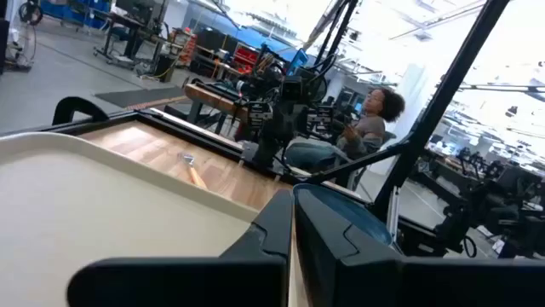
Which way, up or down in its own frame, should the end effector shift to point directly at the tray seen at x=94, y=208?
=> Move down.
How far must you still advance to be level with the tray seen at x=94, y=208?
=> 227 mm in the pointing direction.
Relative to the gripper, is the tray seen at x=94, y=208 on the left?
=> yes
